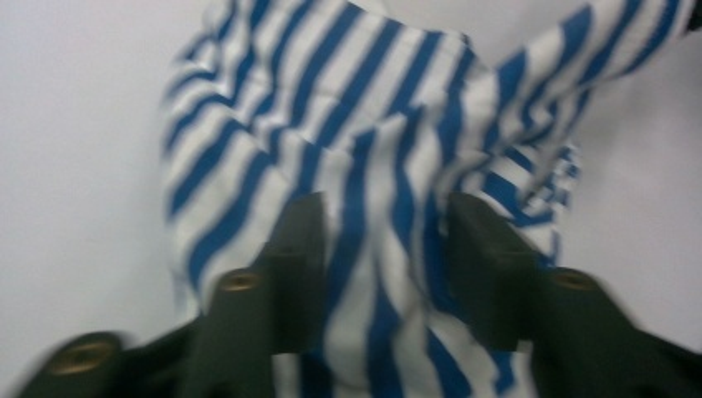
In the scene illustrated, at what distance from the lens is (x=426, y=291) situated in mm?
96

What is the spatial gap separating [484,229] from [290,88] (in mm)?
93

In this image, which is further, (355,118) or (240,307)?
(355,118)

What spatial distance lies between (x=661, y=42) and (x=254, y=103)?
14.1cm

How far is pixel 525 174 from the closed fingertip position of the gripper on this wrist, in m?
0.051

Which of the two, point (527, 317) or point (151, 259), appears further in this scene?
point (151, 259)

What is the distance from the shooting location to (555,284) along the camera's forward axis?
0.209ft

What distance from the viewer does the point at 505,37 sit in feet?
0.736

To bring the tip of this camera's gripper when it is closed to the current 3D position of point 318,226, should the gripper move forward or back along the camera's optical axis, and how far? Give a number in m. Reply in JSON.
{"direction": "back", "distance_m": 0.029}

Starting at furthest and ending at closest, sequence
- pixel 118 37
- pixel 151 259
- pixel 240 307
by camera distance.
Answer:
1. pixel 118 37
2. pixel 151 259
3. pixel 240 307

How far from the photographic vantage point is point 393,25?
14.8cm

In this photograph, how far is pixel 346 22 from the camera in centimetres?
14.5

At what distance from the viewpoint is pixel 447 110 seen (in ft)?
0.351

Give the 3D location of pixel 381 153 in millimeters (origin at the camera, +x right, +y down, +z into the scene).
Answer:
(9, -13, 107)

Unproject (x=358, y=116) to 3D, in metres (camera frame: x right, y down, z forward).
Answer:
(0.002, -0.029, 0.127)

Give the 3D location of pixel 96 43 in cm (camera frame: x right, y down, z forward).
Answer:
(-14.5, -8.8, 20.2)

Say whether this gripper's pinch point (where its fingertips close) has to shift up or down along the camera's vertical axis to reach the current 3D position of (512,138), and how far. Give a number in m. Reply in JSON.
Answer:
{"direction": "up", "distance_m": 0.027}

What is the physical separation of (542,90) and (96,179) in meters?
0.178

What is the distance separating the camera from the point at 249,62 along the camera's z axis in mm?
152

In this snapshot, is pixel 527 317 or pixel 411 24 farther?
pixel 411 24

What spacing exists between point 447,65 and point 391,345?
10.5cm

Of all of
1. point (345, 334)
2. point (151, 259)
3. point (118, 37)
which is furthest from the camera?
point (118, 37)

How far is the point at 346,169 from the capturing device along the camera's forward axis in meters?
0.109

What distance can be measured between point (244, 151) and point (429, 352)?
3.39 inches

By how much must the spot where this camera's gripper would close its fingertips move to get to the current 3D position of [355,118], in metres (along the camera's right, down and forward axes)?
(-0.008, -0.036, 0.013)

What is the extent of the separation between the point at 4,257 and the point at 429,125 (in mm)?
163

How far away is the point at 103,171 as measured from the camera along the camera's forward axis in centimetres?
15.7
